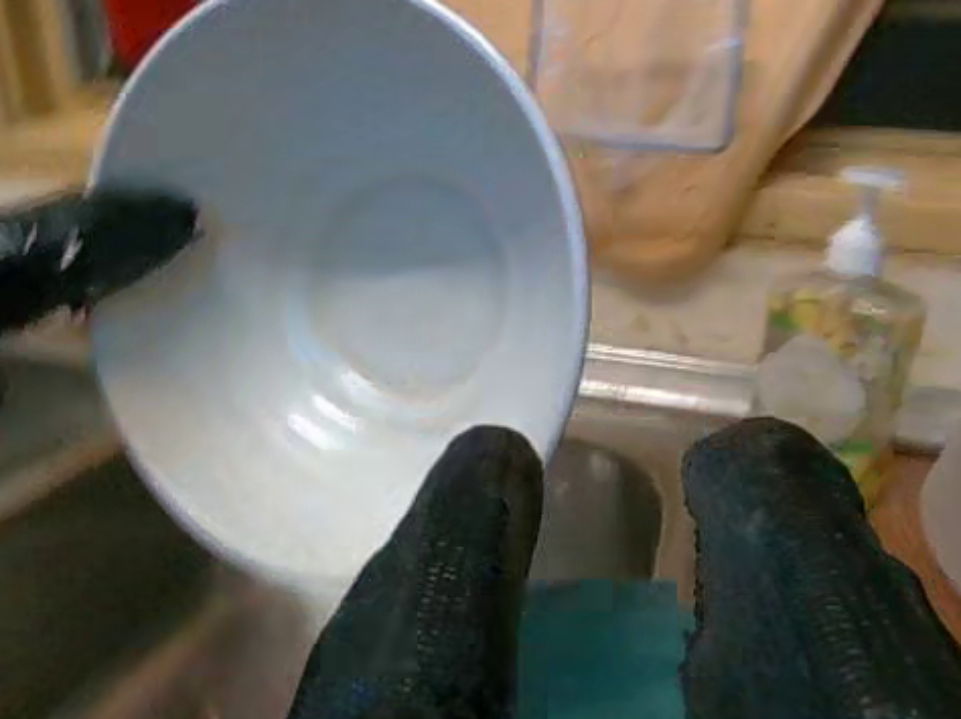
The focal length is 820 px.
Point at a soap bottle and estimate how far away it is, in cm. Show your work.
Pixel: (830, 316)
Endpoints: (769, 305), (917, 347)
Size in the image = sqrt((917 - 769)^2 + (347 - 305)^2) = 154 px
Physical size: about 8.0 cm
Distance from the camera = focal length * physical size / size in the image = 820 * 8.0 / 154 = 42.6 cm
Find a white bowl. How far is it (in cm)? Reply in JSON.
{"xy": [337, 286], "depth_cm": 29.0}
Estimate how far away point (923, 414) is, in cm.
52.4
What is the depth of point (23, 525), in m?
0.452
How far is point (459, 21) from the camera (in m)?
0.215
